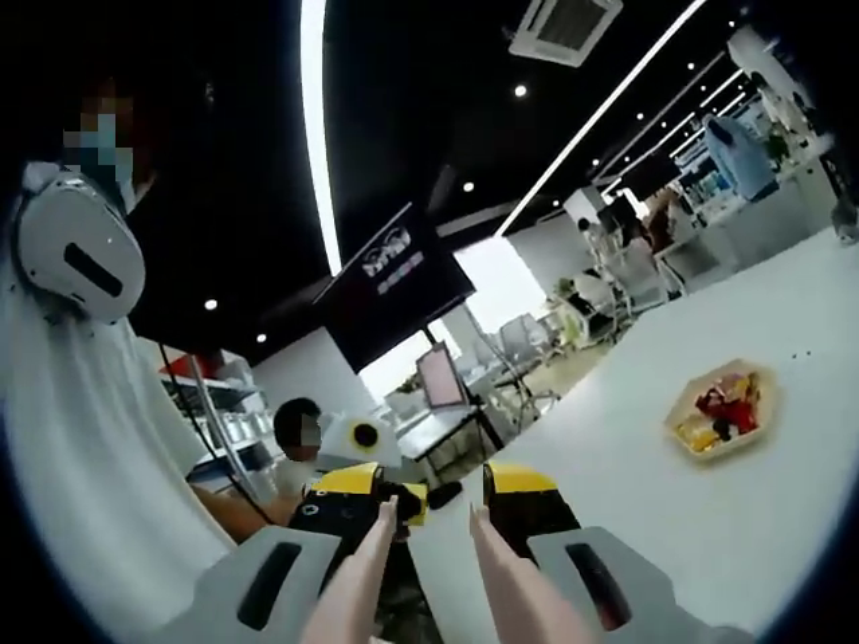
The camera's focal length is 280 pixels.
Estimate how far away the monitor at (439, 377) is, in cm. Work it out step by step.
Actual size: about 21.9 cm
Endpoints: (430, 350), (449, 407)
Apparent size = sqrt((449 - 430)^2 + (407 - 350)^2) = 60 px
Depth = focal length * actual size / apparent size = 280 * 21.9 / 60 = 102.2 cm
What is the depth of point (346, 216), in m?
3.19
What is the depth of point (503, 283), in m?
5.62
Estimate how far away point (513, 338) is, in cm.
305.2
